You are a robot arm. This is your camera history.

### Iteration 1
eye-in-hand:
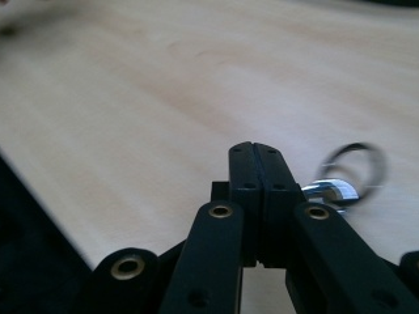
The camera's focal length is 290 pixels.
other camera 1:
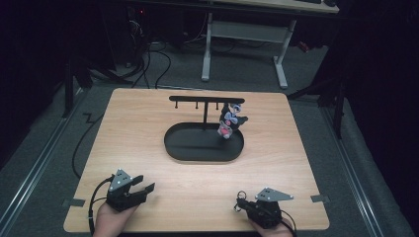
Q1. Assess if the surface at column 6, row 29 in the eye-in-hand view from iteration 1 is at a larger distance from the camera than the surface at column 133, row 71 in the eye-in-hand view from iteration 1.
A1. Yes


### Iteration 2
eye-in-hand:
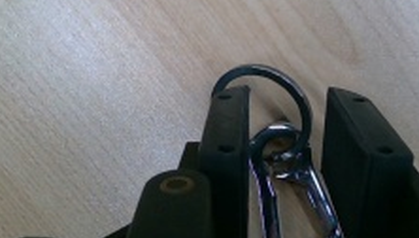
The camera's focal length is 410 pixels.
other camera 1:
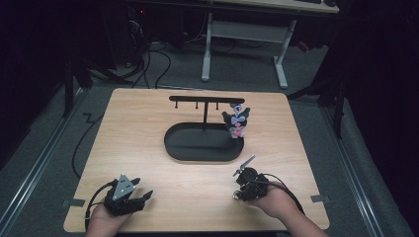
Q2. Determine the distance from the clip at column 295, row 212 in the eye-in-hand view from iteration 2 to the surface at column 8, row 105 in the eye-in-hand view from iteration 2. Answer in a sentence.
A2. The 3D distance between the clip at column 295, row 212 in the eye-in-hand view from iteration 2 and the surface at column 8, row 105 in the eye-in-hand view from iteration 2 comes to 9.3 cm.

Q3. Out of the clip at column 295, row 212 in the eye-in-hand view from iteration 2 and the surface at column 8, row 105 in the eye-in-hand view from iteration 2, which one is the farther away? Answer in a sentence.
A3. In terms of distance to the camera, between the clip at column 295, row 212 in the eye-in-hand view from iteration 2 and the surface at column 8, row 105 in the eye-in-hand view from iteration 2 the larger belongs to the surface at column 8, row 105 in the eye-in-hand view from iteration 2.

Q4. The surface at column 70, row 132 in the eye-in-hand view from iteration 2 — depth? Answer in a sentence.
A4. In camera coordinates, the surface at column 70, row 132 in the eye-in-hand view from iteration 2 has a depth of 13.1 cm.

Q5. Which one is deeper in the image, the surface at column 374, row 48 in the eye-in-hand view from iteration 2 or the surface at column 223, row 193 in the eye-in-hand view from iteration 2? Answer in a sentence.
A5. Of the surface at column 223, row 193 in the eye-in-hand view from iteration 2 and the surface at column 374, row 48 in the eye-in-hand view from iteration 2, the more distant from the viewpoint is the surface at column 374, row 48 in the eye-in-hand view from iteration 2.

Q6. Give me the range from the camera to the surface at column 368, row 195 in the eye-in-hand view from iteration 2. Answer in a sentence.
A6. The camera is separated from the surface at column 368, row 195 in the eye-in-hand view from iteration 2 by 7.3 cm.

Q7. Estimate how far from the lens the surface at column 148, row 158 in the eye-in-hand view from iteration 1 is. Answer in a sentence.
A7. The z-distance from the camera to the surface at column 148, row 158 in the eye-in-hand view from iteration 1 is 16.8 cm.

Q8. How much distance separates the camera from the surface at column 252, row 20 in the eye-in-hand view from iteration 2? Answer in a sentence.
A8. Relative to the camera, the surface at column 252, row 20 in the eye-in-hand view from iteration 2 sits at a depth of 12.0 cm.

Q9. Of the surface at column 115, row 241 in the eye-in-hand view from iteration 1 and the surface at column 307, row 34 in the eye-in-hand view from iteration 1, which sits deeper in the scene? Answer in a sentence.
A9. Comparing the surface at column 115, row 241 in the eye-in-hand view from iteration 1 with the surface at column 307, row 34 in the eye-in-hand view from iteration 1, the object at greater depth is the surface at column 307, row 34 in the eye-in-hand view from iteration 1.

